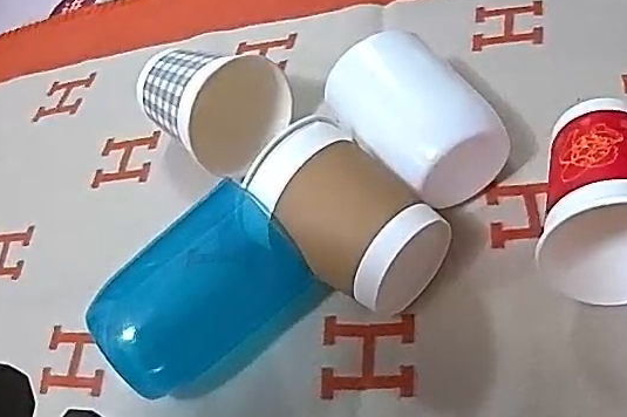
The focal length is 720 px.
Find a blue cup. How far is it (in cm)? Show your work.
Pixel: (219, 281)
Endpoints: (117, 374), (283, 230)
Apparent size = √((283 − 117)² + (374 − 230)²) = 220 px
Physical size ≈ 10.8 cm
Distance from the camera = focal length × physical size ÷ apparent size = 720 × 10.8 ÷ 220 = 35.3 cm
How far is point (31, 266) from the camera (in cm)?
44.8
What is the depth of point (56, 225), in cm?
46.3
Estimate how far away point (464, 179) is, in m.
0.369
